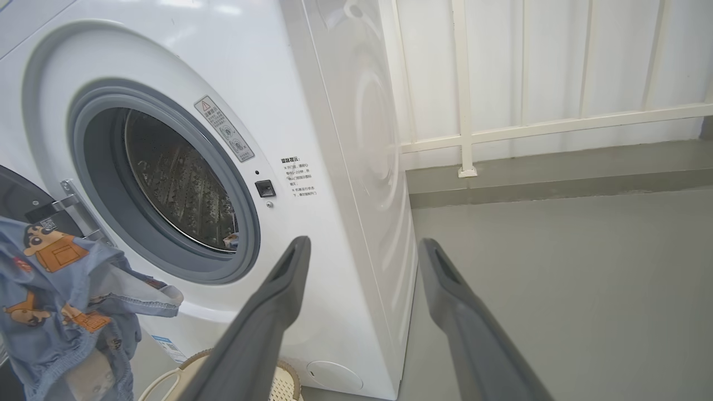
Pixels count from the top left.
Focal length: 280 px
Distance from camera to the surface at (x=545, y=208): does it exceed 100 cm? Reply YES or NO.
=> NO
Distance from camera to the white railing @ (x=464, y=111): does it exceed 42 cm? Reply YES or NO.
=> YES
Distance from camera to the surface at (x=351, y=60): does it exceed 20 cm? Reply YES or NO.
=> YES
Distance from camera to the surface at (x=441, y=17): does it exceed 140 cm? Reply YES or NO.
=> NO
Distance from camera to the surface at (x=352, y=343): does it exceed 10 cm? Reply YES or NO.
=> YES
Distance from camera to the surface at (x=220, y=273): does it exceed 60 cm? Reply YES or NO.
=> NO
